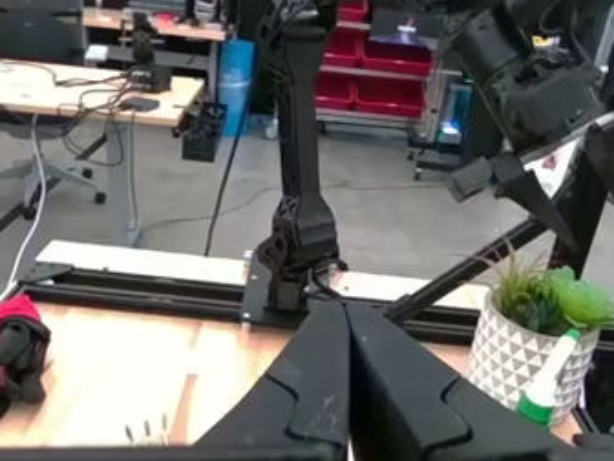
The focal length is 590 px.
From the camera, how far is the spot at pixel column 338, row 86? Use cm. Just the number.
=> 478.2
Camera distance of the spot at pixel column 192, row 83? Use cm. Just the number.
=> 256.3
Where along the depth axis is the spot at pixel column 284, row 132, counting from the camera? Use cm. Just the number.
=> 76.2
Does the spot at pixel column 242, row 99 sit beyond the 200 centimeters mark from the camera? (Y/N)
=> Y.
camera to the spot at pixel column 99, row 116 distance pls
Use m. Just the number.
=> 1.994
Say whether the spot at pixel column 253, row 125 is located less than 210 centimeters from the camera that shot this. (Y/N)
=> N.
